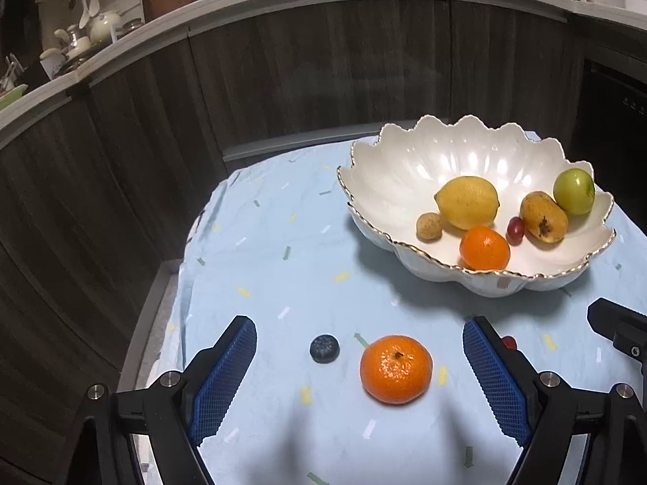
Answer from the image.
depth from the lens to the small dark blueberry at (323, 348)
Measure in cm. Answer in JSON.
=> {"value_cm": 19.9}
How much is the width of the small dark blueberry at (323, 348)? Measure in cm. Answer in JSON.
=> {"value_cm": 2.2}
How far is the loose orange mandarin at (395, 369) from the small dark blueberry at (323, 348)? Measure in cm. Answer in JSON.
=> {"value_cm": 6.0}
